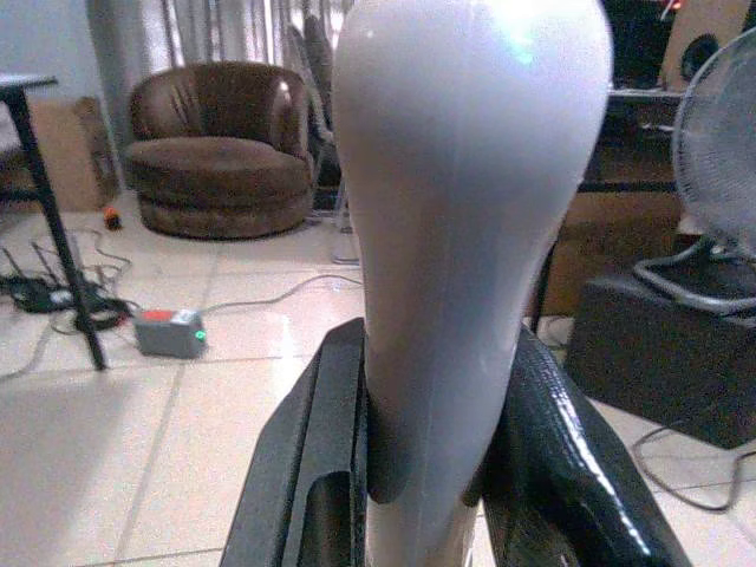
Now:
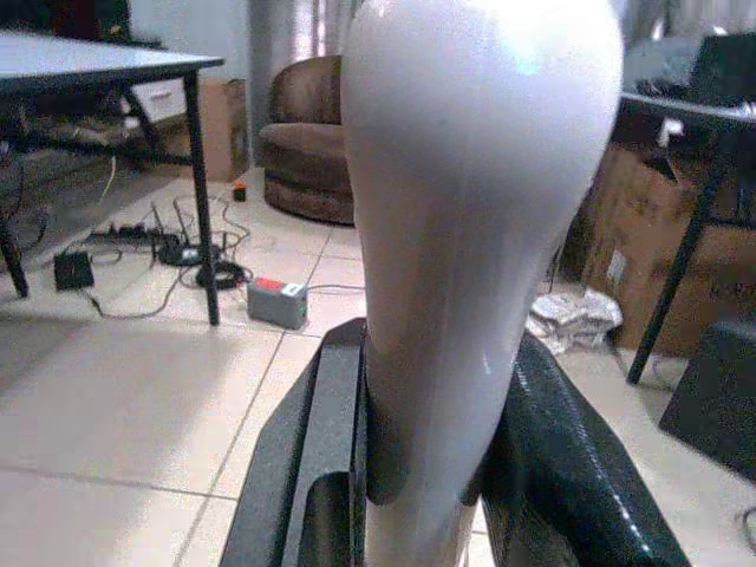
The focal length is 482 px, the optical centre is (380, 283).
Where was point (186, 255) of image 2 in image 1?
[55, 299]
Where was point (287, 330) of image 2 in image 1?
[185, 360]
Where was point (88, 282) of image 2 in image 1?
out of view
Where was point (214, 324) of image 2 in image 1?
[100, 368]
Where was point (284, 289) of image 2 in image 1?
[175, 318]
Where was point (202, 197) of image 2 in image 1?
[60, 234]
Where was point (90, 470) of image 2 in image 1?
out of view
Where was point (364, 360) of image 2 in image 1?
on the gripper
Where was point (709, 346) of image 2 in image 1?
[588, 302]
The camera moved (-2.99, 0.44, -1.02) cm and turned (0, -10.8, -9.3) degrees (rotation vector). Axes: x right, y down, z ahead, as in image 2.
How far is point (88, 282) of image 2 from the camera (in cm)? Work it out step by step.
Same point in image 1: out of view, so can't triangulate
Depth by eye: about 135.7 cm
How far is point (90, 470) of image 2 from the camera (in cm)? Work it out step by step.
Same point in image 1: out of view, so can't triangulate
Depth by eye: about 84.3 cm
